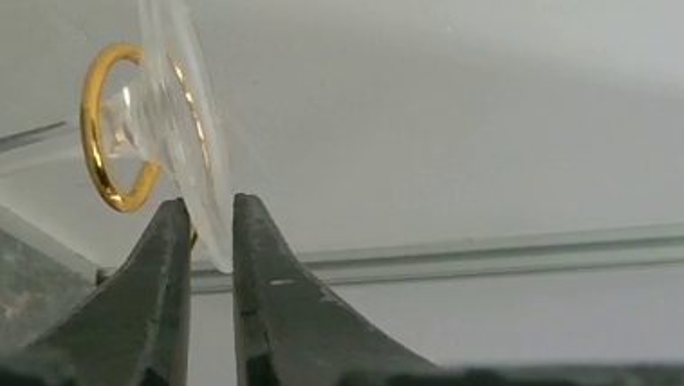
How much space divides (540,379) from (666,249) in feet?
2.45

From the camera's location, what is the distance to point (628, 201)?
0.67 metres

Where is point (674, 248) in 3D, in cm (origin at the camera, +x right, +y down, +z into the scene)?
(28.3, 4.5, 72.9)

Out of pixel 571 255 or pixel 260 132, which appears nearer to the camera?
pixel 260 132

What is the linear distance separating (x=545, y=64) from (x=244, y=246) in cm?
40.2

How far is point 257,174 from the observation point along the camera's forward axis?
0.62 m

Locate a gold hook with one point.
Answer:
(92, 127)

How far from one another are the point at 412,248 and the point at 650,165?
234mm

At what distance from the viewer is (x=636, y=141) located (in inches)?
22.73

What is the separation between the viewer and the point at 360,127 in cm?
55.0

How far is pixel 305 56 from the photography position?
18.45 inches

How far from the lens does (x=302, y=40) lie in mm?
453

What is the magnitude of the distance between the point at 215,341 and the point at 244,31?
440 mm

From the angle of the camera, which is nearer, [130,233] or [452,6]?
[452,6]

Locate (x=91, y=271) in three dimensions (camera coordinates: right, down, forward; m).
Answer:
(-0.257, 0.081, 0.780)

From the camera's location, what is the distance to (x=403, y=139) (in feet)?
1.86

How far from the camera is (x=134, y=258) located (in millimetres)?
108

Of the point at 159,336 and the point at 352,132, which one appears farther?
the point at 352,132
